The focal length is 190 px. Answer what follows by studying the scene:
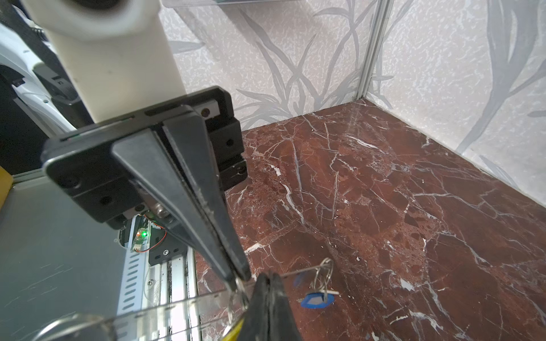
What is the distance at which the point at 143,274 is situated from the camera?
361 mm

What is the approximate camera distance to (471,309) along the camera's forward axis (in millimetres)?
295

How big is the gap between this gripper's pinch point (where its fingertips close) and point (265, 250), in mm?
300

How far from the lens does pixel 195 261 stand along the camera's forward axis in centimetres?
37.4

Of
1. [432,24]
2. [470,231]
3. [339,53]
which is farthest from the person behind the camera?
[339,53]

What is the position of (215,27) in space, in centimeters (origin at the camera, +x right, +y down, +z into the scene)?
(-13.8, -36.7, 52.4)

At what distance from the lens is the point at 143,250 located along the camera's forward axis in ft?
1.290

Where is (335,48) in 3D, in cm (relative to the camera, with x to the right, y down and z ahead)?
(24.1, -40.4, 67.0)

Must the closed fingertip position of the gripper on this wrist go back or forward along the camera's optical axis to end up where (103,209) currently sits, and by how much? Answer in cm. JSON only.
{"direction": "forward", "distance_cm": 1.8}

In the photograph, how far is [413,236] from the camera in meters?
0.378

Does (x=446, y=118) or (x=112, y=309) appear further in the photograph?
(x=446, y=118)

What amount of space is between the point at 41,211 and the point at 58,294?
0.259 meters

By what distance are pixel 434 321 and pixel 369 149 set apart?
1.267 ft

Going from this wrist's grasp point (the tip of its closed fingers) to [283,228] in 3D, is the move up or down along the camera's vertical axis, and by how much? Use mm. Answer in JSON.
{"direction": "down", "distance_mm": 61}

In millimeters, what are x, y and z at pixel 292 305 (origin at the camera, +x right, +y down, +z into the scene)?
(44, 203, 311)

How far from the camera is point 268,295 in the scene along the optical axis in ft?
0.250

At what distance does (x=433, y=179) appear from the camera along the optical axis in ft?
1.537

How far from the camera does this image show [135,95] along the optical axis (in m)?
0.105

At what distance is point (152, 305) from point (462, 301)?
1.654 ft

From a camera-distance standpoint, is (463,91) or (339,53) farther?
(339,53)

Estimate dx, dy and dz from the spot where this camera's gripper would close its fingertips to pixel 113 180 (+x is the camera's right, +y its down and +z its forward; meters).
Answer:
(-0.080, -0.046, 0.007)

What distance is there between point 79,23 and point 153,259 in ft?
1.327

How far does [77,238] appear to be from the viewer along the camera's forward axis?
42.4 centimetres

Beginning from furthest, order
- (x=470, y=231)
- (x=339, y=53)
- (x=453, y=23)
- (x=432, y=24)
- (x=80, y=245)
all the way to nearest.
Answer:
(x=339, y=53) → (x=432, y=24) → (x=453, y=23) → (x=80, y=245) → (x=470, y=231)

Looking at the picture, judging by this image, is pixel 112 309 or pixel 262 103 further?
pixel 262 103

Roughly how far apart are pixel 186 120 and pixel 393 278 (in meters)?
0.399

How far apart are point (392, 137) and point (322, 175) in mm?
276
